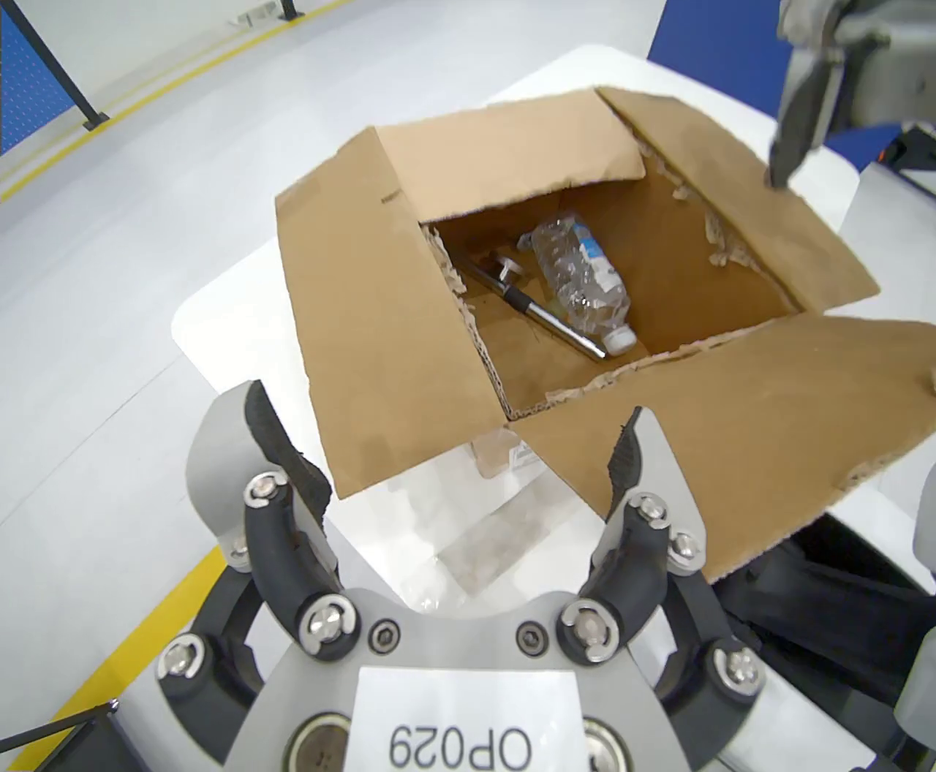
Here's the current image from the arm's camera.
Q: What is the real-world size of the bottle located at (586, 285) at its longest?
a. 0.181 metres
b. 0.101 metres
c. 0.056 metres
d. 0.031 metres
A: a.
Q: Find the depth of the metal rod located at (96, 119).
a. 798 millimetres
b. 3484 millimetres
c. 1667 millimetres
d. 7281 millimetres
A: c.
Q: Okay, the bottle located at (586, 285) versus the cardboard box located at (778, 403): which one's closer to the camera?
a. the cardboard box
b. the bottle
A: a.
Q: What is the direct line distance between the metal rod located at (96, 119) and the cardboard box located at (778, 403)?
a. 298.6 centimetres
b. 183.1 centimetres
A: a.
